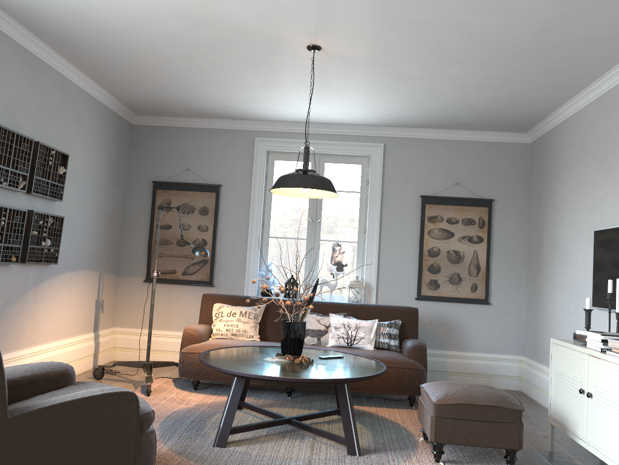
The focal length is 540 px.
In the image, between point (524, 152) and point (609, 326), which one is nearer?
point (609, 326)

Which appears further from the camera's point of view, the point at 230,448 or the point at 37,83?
the point at 37,83

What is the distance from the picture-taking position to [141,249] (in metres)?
6.01

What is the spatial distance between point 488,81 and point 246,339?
309cm

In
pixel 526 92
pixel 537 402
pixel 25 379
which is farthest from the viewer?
pixel 537 402

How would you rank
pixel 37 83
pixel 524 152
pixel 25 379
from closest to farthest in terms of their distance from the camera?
pixel 25 379 < pixel 37 83 < pixel 524 152

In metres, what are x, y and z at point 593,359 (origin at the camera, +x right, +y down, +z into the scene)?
(1.64, 0.75, 3.09)

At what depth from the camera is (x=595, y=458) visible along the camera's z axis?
3.55 meters

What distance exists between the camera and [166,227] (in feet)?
19.6

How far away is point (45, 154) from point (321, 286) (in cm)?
290

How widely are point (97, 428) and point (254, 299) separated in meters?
3.10

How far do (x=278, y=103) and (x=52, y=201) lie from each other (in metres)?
2.26

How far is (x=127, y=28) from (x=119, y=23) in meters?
0.08

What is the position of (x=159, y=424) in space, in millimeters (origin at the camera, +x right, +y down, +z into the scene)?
(-1005, 1313, 3602)

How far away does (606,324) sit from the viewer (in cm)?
400

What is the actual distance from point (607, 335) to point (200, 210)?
4190mm

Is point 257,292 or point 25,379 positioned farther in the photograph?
point 257,292

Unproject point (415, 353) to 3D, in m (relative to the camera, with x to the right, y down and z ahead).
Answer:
(0.92, 1.08, 4.63)

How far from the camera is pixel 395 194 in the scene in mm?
5904

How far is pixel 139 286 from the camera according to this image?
5.98 meters

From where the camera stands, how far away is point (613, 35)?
3.44 m

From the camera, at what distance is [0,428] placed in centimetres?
198

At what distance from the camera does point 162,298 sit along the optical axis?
596 cm
